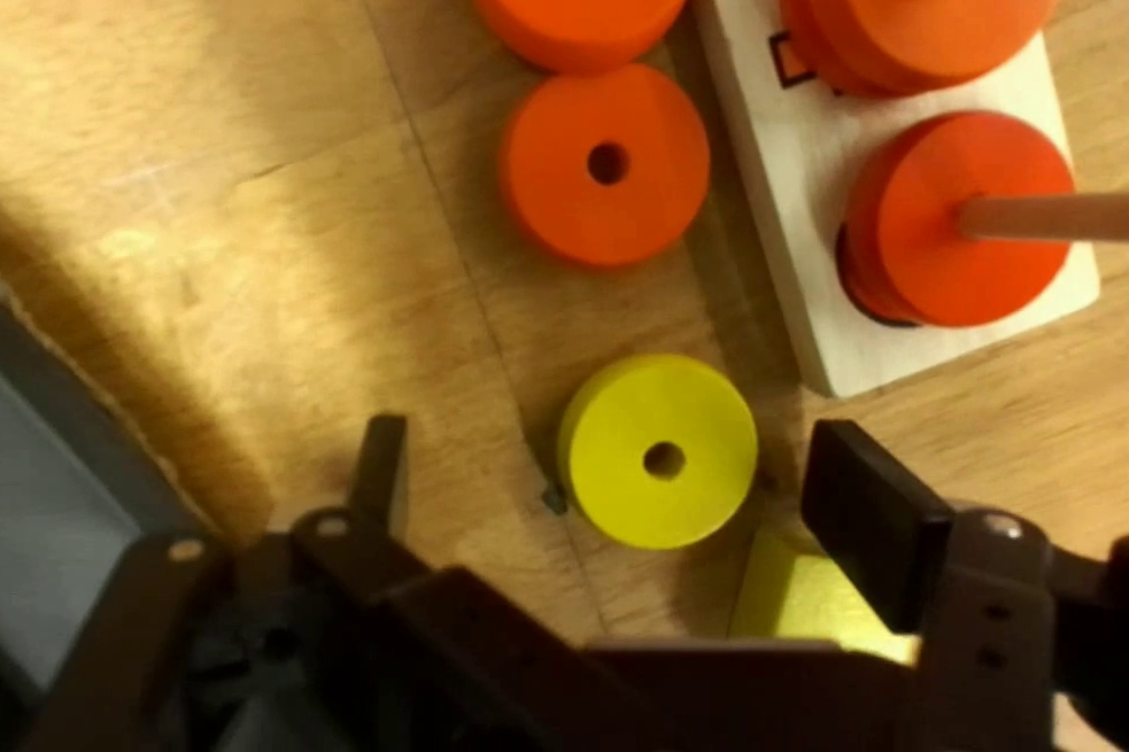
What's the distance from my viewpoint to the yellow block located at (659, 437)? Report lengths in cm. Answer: 15.2 cm.
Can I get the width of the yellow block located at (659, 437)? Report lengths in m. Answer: 0.036 m.
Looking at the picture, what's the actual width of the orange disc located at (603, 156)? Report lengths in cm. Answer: 3.7 cm.
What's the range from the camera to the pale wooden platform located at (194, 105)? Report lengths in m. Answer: 0.151 m.
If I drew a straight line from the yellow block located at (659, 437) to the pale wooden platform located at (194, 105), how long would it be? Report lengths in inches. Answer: 4.0 in.
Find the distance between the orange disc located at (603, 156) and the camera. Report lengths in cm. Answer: 15.2 cm.
